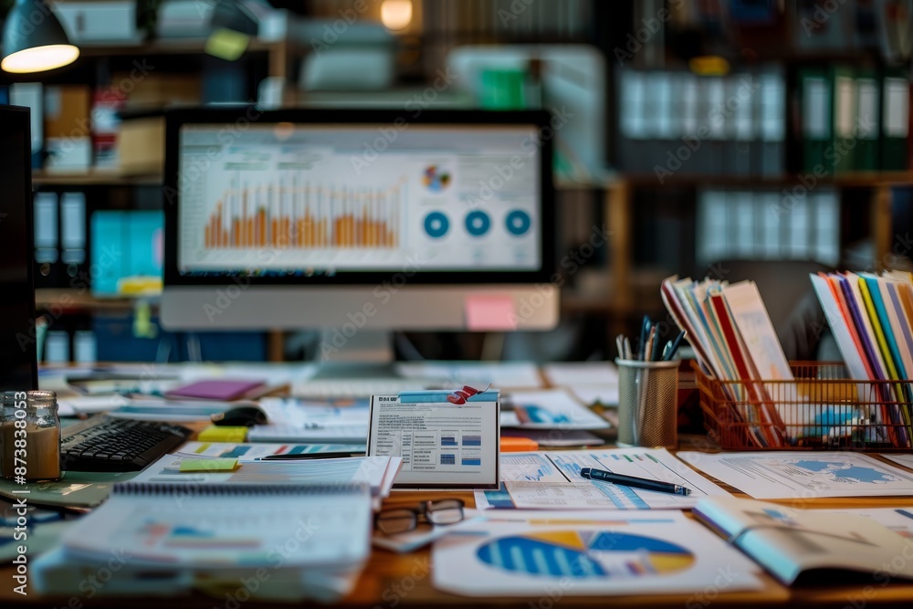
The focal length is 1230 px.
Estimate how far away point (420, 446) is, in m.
1.341
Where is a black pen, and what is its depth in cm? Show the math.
Pixel: (634, 481)
Edge pixels: (580, 471), (690, 492)
Size in pixels = √((690 − 580)² + (492 − 471)²) = 112 px
Actual size ≈ 12.0 cm
Distance = focal length × actual size ÷ size in pixels = 1230 × 12.0 ÷ 112 = 131.8 cm
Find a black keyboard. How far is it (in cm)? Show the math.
Pixel: (117, 444)
Edge pixels: (60, 449), (189, 435)
Size in pixels = √((189 − 60)² + (449 − 435)²) = 130 px
Actual size ≈ 15.1 cm
Distance = focal length × actual size ÷ size in pixels = 1230 × 15.1 ÷ 130 = 142.9 cm
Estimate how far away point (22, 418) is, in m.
1.326
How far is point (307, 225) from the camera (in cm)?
200.7
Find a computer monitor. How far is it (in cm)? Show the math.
Pixel: (359, 220)
Edge pixels: (167, 217), (553, 225)
Size in pixels = √((553 − 167)² + (225 − 217)²) = 386 px
Actual size ≈ 63.1 cm
Distance = focal length × actual size ÷ size in pixels = 1230 × 63.1 ÷ 386 = 201.1 cm
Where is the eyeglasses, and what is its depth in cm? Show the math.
Pixel: (419, 515)
Edge pixels: (374, 524), (465, 504)
Size in pixels = √((465 − 374)² + (524 − 504)²) = 93 px
Actual size ≈ 9.0 cm
Distance = focal length × actual size ÷ size in pixels = 1230 × 9.0 ÷ 93 = 119.0 cm
